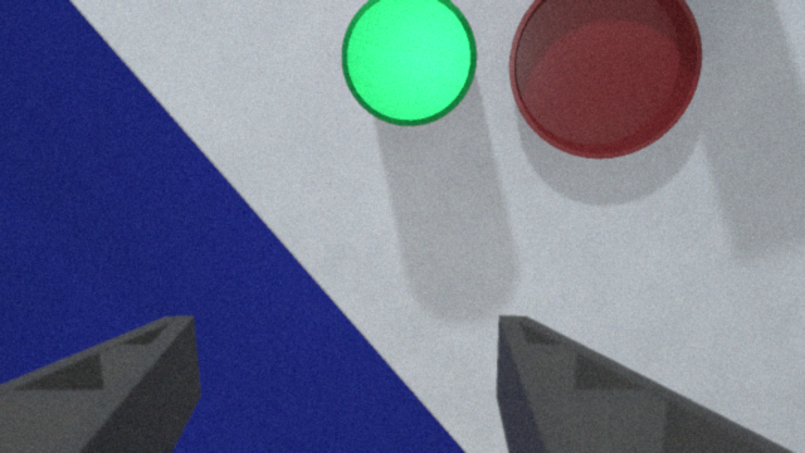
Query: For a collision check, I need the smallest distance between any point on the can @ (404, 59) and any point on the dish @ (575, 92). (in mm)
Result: 24
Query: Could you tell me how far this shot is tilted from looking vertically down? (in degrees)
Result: 14
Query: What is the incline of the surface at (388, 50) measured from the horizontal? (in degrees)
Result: 0
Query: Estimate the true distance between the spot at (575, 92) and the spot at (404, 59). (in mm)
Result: 156
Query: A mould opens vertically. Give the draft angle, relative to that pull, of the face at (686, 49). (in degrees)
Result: 10
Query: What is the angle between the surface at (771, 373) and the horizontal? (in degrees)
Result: 0
